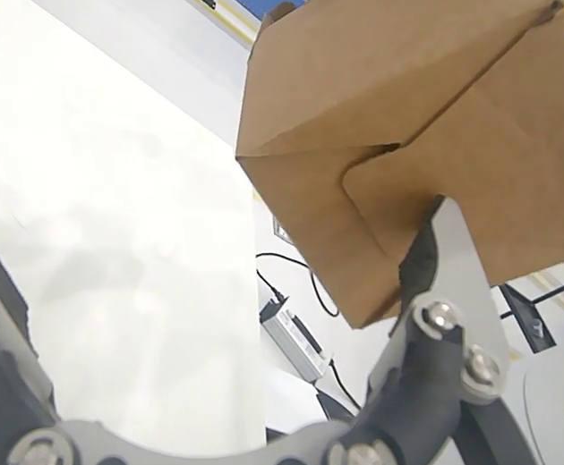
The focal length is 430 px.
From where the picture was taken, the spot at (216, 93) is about 2142 mm away.
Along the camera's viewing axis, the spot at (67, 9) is 1575 mm out.
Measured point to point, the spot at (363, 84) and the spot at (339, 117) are 10 mm apart.
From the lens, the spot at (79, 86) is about 496 mm away.
